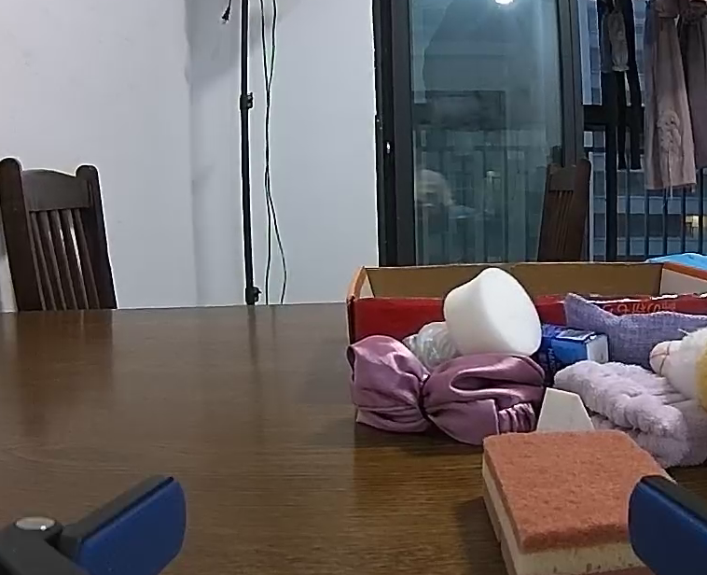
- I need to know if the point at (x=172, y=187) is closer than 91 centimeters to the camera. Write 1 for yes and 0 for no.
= 0
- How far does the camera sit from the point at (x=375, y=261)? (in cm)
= 216.9
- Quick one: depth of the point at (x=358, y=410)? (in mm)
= 430
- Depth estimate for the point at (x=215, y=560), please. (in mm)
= 272
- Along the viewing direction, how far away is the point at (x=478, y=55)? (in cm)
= 224.7
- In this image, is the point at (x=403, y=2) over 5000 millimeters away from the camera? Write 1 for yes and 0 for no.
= 0
